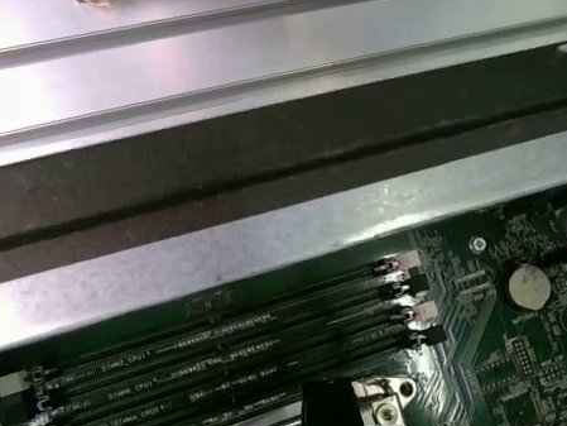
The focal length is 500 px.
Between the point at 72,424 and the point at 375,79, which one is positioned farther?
the point at 375,79

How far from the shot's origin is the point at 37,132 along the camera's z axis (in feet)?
0.753

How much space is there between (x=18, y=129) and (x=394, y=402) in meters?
0.201

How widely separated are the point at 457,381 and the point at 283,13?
19.5cm

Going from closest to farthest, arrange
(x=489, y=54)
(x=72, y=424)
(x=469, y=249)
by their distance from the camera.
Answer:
1. (x=72, y=424)
2. (x=469, y=249)
3. (x=489, y=54)

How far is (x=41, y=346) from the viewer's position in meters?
0.187

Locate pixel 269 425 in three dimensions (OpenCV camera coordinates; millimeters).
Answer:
(-5, 81, 192)

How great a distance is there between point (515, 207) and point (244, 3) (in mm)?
167

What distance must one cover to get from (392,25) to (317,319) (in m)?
0.162

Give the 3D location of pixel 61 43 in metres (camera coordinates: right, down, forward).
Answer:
(-0.105, -0.080, 0.238)

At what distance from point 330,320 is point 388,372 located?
3.2cm

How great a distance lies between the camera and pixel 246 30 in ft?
0.830

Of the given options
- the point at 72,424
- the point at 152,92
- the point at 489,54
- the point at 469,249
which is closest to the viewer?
the point at 72,424

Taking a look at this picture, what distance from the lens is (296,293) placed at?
8.03 inches

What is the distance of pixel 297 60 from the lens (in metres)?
0.254

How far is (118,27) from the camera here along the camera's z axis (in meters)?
0.243

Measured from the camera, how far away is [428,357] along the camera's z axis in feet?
0.681

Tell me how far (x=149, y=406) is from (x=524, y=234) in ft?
0.576

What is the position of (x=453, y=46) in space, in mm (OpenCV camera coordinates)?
(93, -91, 268)

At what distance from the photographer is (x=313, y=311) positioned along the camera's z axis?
0.667ft

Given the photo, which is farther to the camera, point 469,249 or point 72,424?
point 469,249

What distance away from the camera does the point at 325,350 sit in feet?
0.658

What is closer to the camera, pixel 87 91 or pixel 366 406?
pixel 366 406
